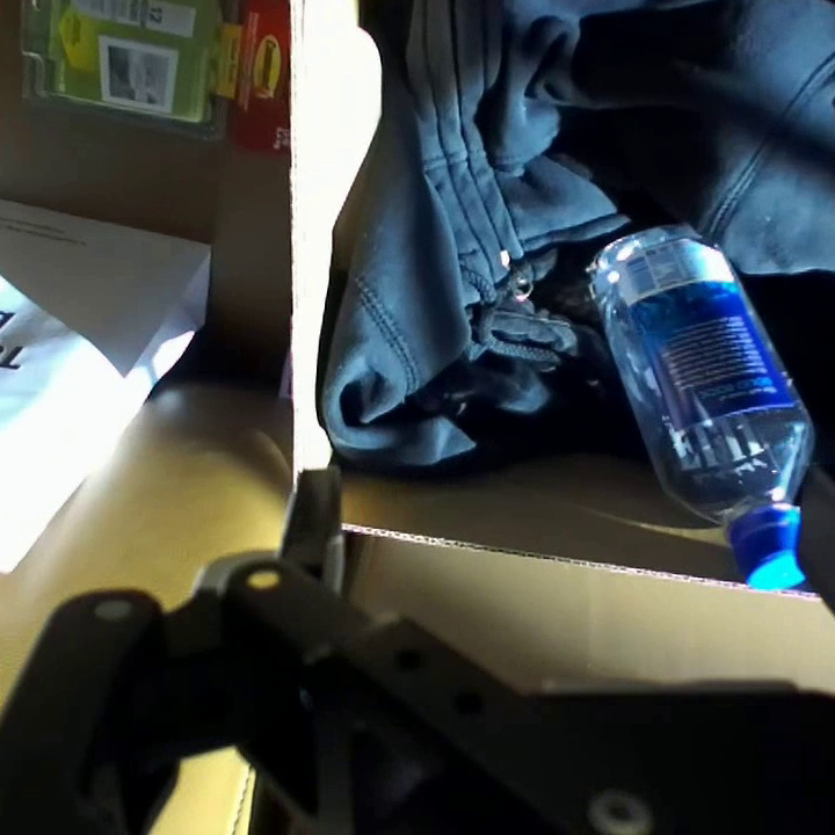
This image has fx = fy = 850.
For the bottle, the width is 6.8 centimetres.
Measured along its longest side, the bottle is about 18.2 centimetres.
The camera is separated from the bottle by 36.8 centimetres.
